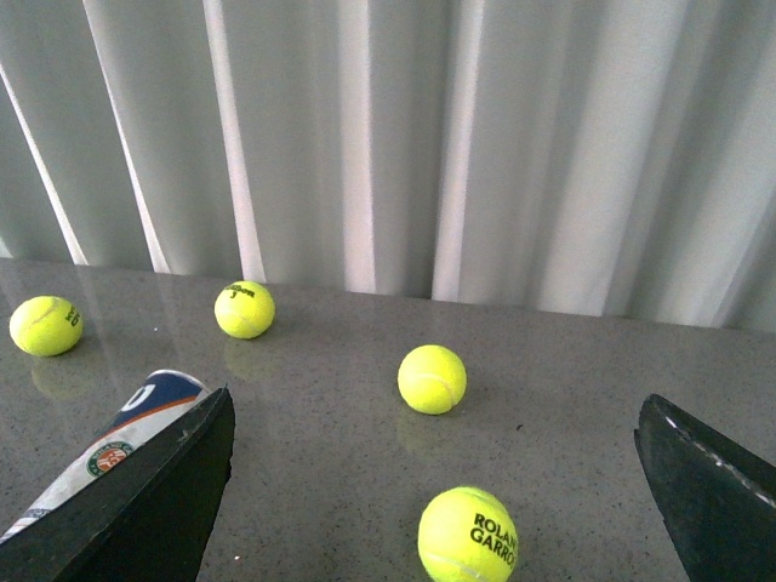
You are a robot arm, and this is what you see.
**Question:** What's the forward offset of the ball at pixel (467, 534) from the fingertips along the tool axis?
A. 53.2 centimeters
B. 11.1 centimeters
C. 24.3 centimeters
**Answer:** B

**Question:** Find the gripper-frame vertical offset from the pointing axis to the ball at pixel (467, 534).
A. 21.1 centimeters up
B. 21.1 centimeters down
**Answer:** B

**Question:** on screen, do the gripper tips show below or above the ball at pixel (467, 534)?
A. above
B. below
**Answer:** A

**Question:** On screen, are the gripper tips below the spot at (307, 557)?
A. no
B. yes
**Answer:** A

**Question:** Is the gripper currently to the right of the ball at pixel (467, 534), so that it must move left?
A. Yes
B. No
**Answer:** B

